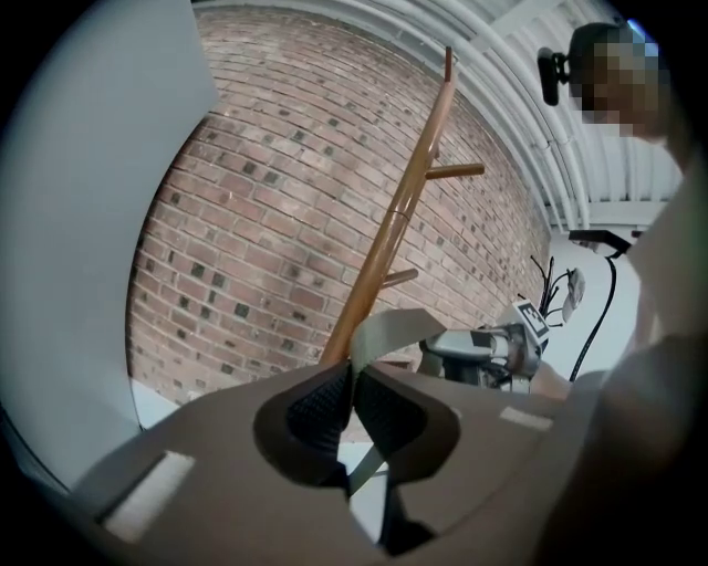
* **distance from camera to pixel (262, 232):** 45 centimeters
* **measured distance pixel (328, 308) to pixel (262, 232):** 31 centimeters
* **pixel (323, 195) depth estimate:** 48 centimeters
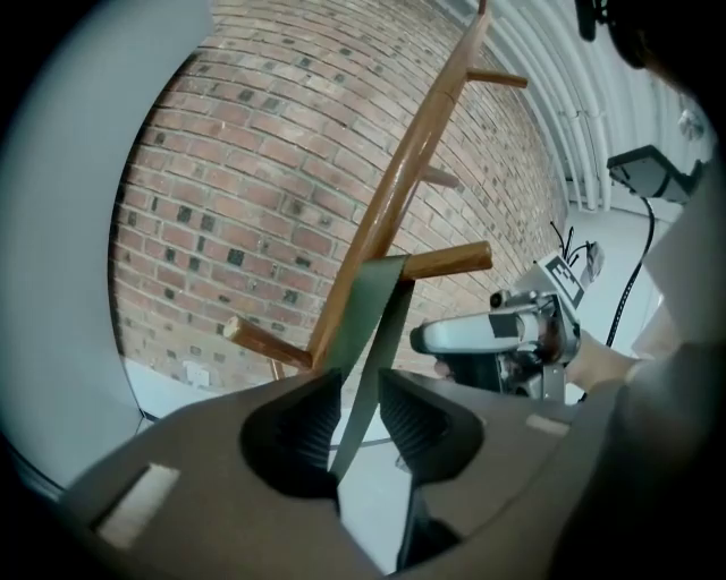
* **distance from camera to pixel (295, 210):** 40 centimeters
* **measured distance pixel (412, 227) to pixel (477, 199):** 35 centimeters
* **pixel (279, 241) depth estimate:** 41 centimeters
